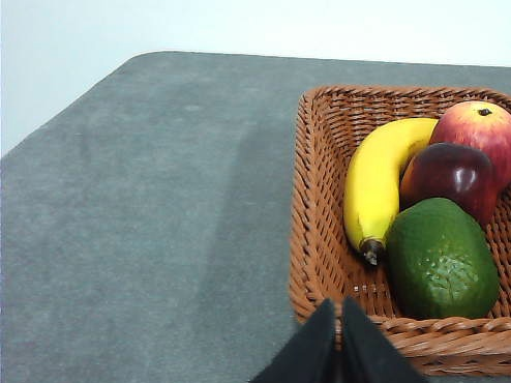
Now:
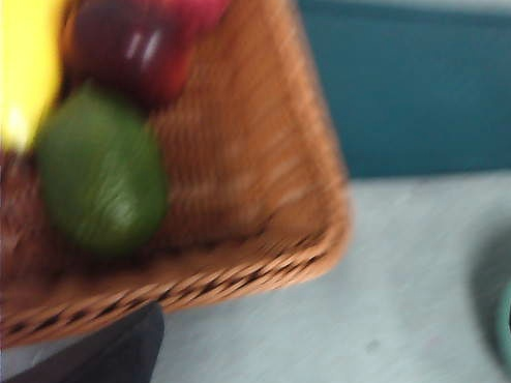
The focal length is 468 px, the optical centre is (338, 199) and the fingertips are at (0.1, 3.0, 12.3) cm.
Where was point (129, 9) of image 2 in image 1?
[455, 149]
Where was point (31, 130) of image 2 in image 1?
[383, 229]
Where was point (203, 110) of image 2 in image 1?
[503, 252]
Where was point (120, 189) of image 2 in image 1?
[465, 250]
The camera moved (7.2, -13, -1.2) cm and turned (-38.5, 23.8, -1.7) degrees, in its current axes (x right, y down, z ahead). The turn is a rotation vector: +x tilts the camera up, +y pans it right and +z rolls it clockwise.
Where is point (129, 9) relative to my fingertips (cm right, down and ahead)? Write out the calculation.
Same point in image 1: (455, 149)
Lens distortion: small
With the camera's turn undone = (455, 149) rotated by (38.5, -23.8, 1.7) degrees = (263, -259)
Disparity in y = -259 − 9 = -268 px
Pixels from centre = -259 − 199 = -458 px
Depth = (focal length × move down − pixels from centre × move ahead) / disparity = (468 × (-13) − (-458) × (-1.2)) / (-268) = (-6084 − 549.6) / (-268) = -6633.6 / (-268) = 24.8 cm
Right of the camera ≈ -10.9 cm
Down from the camera ≈ -9.9 cm
Offset = (right, down, depth) − fingertips = (-10.9, -9.9, 24.8) − (0.1, 3.0, 12.3) = (-11.0, -12.9, 12.5) cm
Between the fingers? no
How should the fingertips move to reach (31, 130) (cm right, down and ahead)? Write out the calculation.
Same point in image 1: (383, 229)
Lens distortion: small
With the camera's turn undone = (383, 229) rotated by (38.5, -23.8, 1.7) degrees = (166, -143)
Disparity in y = -143 − 130 = -273 px
Pixels from centre = -143 − 199 = -342 px
Depth = (focal length × move down − pixels from centre × move ahead) / disparity = (468 × (-13) − (-342) × (-1.2)) / (-273) = (-6084 − 410.4) / (-273) = -6494.4 / (-273) = 23.8 cm
Right of the camera ≈ -15.5 cm
Down from the camera ≈ -3.4 cm
Offset = (right, down, depth) − fingertips = (-15.5, -3.4, 23.8) − (0.1, 3.0, 12.3) = (-15.6, -6.4, 11.5) cm
Between the fingers? no
